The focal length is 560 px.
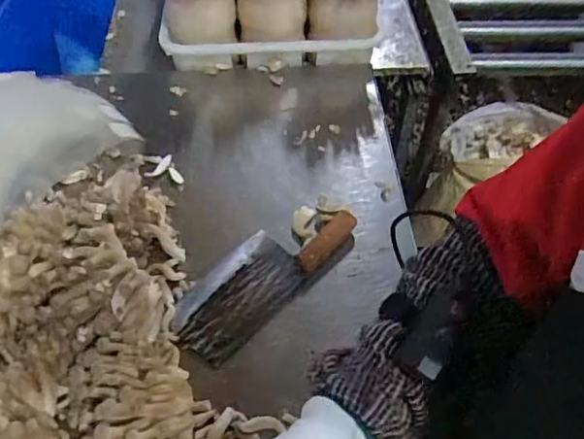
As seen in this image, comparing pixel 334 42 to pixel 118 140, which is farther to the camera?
pixel 334 42

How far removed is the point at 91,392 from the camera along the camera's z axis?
60.1 cm

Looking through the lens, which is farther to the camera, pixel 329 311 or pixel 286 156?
pixel 286 156

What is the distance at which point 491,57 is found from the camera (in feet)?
4.009

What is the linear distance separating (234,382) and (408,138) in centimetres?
79.0

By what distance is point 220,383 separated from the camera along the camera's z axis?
67.8cm

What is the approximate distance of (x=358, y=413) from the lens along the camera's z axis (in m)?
0.413

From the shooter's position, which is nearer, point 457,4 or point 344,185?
point 344,185

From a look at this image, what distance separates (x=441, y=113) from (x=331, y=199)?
55.7cm

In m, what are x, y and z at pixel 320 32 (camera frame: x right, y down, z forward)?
(0.054, -0.351, 1.047)

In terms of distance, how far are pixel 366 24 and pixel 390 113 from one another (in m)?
0.213

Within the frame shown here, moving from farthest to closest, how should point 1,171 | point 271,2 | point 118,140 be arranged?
point 271,2
point 118,140
point 1,171

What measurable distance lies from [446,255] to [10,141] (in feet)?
2.328

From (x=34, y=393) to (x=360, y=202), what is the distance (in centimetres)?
51.7

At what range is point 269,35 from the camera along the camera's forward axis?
1.051 m

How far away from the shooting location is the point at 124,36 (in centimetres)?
120.2

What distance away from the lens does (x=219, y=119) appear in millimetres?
1043

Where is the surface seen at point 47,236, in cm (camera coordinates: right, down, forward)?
(-32.5, 2.3, 73.9)

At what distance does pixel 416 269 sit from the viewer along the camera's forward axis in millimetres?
464

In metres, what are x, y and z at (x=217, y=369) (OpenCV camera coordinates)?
(-0.092, 0.186, 0.690)

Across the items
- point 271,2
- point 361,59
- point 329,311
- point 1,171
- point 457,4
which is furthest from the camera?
point 457,4

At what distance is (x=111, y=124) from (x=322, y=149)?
35.7 centimetres

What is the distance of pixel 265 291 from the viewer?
2.489 ft
